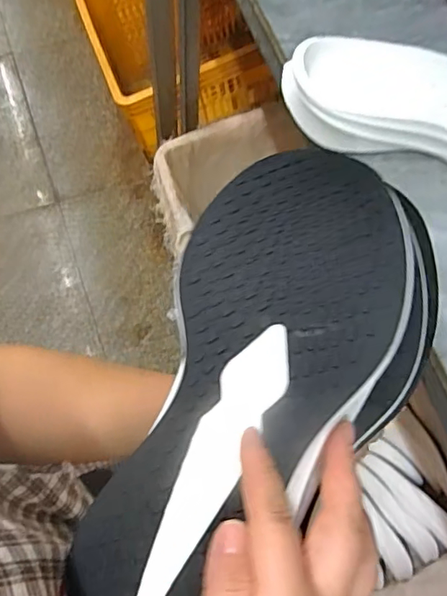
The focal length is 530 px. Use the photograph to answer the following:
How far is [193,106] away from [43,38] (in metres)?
1.085

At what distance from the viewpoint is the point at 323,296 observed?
25.6 cm

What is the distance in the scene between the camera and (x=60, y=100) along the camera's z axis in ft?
5.772

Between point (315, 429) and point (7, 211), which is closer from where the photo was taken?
point (315, 429)

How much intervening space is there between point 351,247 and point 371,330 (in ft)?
0.149

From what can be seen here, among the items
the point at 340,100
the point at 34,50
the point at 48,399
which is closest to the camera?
the point at 48,399

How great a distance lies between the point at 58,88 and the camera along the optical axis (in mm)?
1775

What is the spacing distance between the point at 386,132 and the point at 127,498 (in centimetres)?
39.6

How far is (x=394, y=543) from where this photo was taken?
1.053 meters

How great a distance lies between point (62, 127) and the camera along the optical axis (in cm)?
172.8

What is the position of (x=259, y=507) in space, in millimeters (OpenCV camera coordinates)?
(14, 86, 208)

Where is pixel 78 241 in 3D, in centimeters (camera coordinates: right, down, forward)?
(-42.9, -15.6, 155.0)

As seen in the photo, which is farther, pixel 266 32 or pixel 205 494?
pixel 266 32

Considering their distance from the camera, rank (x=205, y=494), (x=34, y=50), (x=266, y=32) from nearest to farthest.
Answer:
(x=205, y=494) < (x=266, y=32) < (x=34, y=50)

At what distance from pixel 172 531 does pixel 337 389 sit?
0.338 ft

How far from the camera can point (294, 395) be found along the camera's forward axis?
24.2 centimetres

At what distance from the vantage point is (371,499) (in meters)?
1.071

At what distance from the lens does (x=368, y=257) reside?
0.264 m

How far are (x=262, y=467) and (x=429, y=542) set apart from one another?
0.983m

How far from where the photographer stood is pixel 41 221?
1.590m

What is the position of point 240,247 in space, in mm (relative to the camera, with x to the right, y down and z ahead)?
(8, -25, 278)

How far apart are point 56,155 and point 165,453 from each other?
5.218 feet
